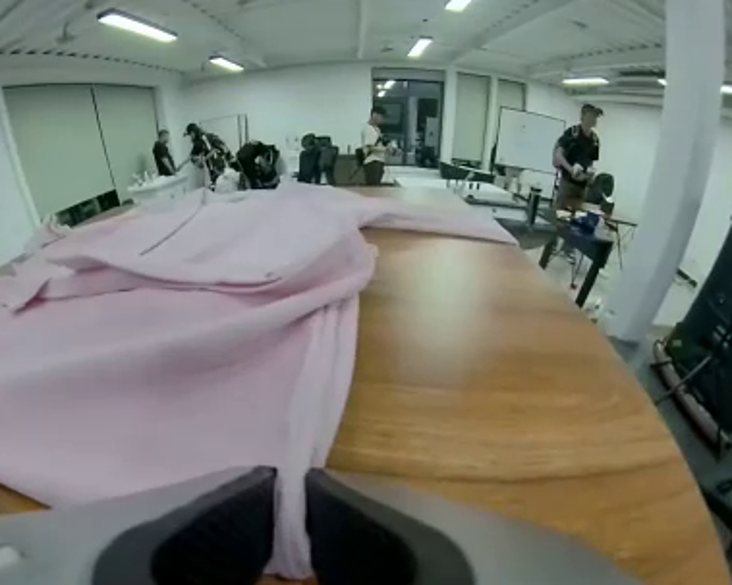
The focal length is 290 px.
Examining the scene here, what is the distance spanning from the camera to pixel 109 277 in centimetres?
20.2

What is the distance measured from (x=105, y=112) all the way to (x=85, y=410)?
5.794 meters

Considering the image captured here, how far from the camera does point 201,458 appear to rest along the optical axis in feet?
0.331

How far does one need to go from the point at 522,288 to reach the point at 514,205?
66.25 inches

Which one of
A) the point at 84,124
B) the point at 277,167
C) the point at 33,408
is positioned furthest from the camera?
the point at 277,167

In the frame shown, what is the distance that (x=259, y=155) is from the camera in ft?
17.276

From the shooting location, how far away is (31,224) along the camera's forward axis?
200.1 cm

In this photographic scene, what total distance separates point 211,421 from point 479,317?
21.2 centimetres

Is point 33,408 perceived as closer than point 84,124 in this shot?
Yes

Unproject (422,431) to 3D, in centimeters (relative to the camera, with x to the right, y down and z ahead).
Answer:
(3.1, 7.0, 14.3)

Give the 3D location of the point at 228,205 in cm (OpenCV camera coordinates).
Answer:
(-27.5, -18.8, 55.1)

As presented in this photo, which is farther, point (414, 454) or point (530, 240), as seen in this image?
point (530, 240)

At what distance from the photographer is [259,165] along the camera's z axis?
535.1 centimetres

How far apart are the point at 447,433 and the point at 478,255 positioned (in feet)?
0.856

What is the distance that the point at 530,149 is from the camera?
14.720 ft

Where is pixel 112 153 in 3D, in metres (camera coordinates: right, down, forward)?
(-3.976, -2.493, 3.472)

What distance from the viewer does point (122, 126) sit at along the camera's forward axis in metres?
3.602

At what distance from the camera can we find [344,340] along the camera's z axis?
18.4 cm

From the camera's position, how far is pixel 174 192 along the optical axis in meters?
3.799

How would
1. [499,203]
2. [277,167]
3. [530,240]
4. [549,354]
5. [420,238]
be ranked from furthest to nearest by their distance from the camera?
[277,167] > [499,203] > [530,240] > [420,238] > [549,354]

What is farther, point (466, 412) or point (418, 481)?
point (466, 412)

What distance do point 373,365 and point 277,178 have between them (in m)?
6.589

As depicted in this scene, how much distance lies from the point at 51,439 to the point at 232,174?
178.65 inches
